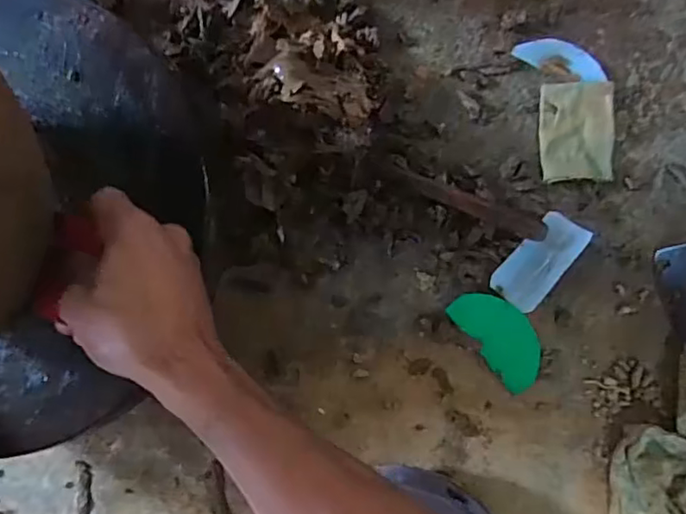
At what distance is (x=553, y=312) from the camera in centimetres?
45.9

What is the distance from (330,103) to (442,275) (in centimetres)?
15.6

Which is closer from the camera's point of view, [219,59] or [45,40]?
[45,40]

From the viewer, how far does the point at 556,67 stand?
472 mm

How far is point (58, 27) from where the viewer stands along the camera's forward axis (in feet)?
1.41

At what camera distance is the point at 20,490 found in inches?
19.94

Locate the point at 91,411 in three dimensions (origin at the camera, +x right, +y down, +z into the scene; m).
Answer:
(-0.175, 0.108, 0.412)

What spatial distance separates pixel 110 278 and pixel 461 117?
0.967 feet

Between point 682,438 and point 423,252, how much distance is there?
22.9cm

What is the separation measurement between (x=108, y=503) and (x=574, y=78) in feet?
1.67

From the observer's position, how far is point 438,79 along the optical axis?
1.585 feet

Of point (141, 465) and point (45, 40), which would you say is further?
point (141, 465)

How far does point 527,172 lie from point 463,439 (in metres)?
0.21

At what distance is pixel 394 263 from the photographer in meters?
0.48

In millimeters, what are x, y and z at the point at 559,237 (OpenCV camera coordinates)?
(162, -14, 452)

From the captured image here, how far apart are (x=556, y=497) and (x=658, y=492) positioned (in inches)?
2.70

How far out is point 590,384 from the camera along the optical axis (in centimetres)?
45.3

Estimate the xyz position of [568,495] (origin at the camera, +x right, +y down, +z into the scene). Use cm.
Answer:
(16.8, 17.8, 44.9)

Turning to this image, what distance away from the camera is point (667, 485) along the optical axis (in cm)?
42.7

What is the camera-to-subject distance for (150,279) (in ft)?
1.09
